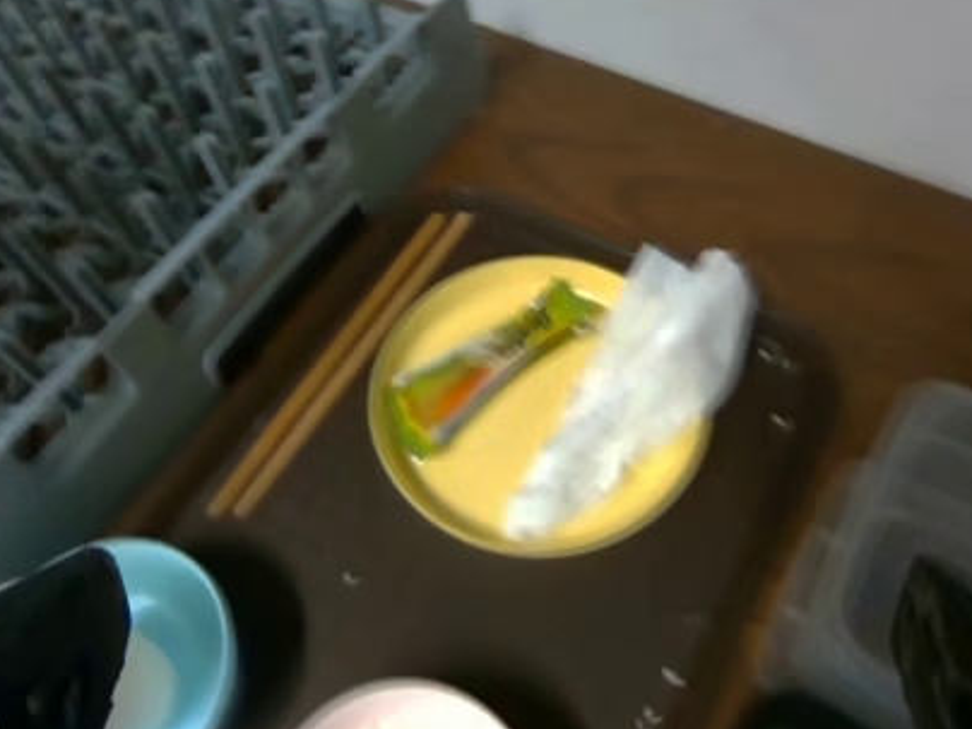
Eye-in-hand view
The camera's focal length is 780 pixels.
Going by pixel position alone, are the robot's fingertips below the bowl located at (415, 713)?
no

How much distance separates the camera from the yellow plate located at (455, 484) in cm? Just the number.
42.9

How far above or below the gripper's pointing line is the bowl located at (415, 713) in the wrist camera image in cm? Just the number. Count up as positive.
-22.0

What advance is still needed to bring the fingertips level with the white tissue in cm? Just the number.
30.9

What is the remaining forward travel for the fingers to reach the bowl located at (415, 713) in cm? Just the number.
16.8

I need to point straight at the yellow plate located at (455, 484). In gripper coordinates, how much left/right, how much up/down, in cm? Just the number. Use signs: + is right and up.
-2.6, -18.1

